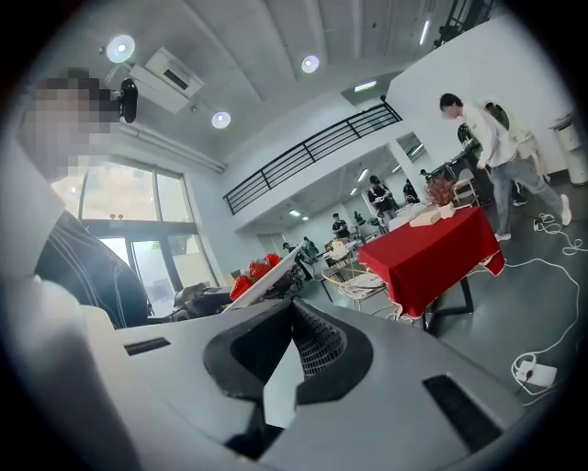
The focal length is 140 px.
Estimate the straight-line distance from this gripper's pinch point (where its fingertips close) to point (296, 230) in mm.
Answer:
6072

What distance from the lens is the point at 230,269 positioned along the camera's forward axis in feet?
10.60

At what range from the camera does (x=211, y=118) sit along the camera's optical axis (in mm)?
2666

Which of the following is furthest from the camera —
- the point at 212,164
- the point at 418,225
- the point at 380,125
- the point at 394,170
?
the point at 394,170

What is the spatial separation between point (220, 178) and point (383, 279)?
5224 millimetres

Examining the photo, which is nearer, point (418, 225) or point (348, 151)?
point (418, 225)

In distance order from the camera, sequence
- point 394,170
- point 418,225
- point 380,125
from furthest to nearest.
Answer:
1. point 394,170
2. point 380,125
3. point 418,225

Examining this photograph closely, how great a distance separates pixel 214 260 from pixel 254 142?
3.74 metres

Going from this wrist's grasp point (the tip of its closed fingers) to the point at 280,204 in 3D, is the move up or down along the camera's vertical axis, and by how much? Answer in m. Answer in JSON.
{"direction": "up", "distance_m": 0.867}

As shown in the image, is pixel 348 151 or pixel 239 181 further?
pixel 239 181

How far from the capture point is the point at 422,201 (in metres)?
2.78

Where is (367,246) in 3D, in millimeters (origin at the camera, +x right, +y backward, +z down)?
(611, -1078, 123)

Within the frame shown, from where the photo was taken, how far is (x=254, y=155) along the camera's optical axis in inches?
155.35

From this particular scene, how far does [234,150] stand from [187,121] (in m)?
1.79

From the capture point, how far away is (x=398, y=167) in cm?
490.4

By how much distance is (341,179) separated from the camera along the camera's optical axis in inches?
171.19

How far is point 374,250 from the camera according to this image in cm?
88.2

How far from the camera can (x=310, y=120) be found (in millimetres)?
3485

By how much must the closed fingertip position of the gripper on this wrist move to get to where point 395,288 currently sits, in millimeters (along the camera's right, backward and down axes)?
(455, -400, 195)

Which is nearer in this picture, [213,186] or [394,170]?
[213,186]

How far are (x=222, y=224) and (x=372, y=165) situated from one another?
5.21 metres

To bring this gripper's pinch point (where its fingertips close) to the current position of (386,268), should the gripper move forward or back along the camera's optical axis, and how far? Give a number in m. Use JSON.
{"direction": "forward", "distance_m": 0.455}

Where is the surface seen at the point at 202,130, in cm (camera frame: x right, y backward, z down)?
(-255.7, -293.0, -285.5)

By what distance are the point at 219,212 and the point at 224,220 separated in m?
0.27

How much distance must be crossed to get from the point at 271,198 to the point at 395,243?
3.43 m

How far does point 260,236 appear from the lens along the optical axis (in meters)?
5.28

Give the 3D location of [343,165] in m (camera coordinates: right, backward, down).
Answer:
(1.262, -3.252, -1.726)
